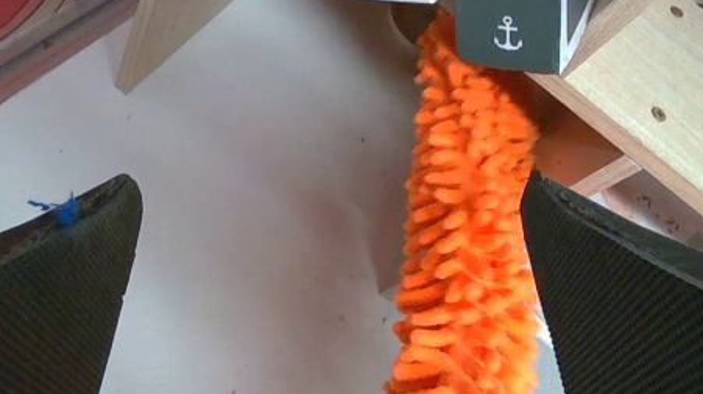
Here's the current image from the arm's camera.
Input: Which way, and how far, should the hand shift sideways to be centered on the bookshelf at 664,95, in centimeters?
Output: right: 16.4cm
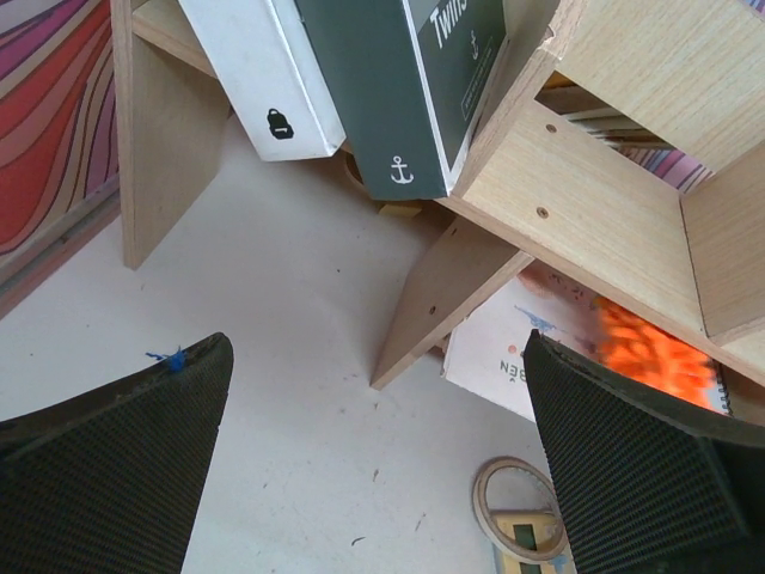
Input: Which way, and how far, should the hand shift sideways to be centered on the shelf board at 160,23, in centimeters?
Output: left: 10.7cm
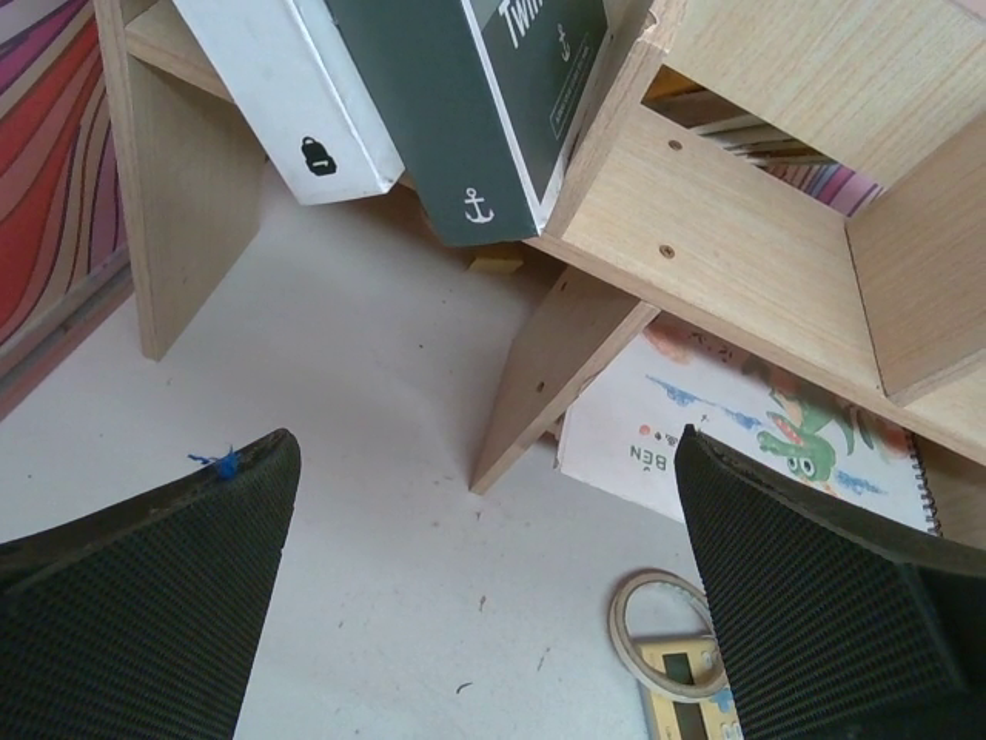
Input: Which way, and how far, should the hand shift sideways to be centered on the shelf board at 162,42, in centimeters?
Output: left: 12.6cm
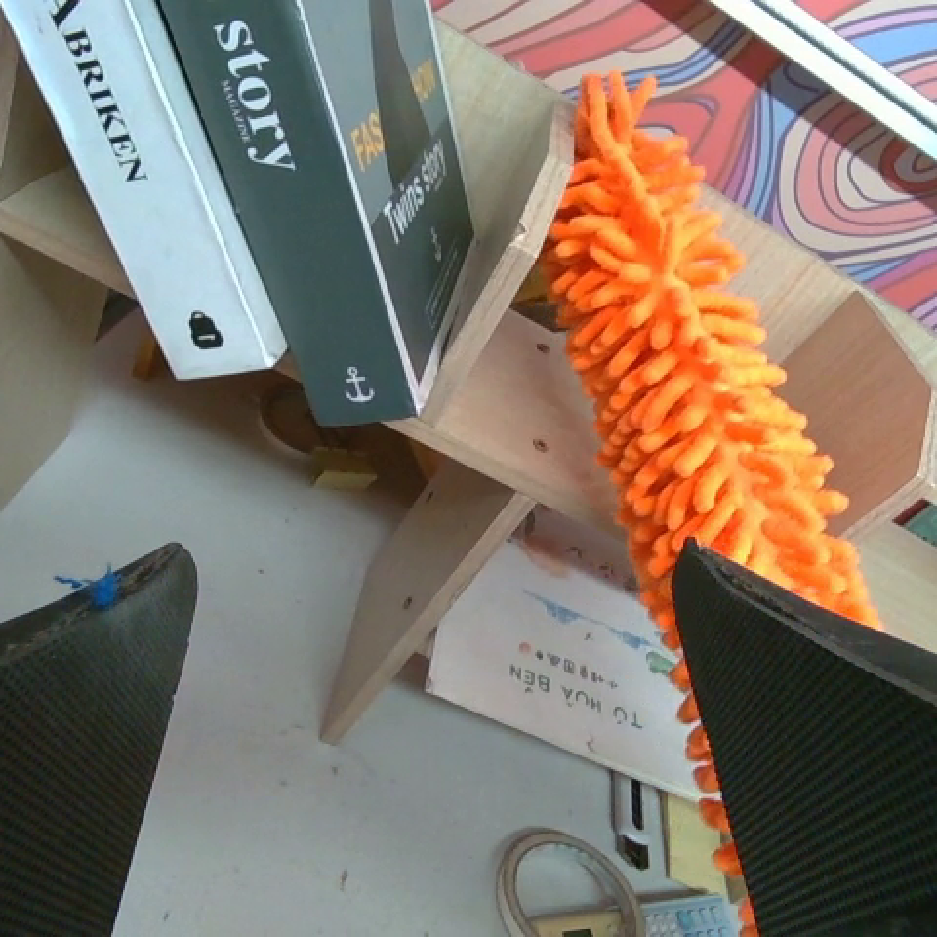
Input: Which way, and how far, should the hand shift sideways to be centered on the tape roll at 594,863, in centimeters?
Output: right: 10.2cm
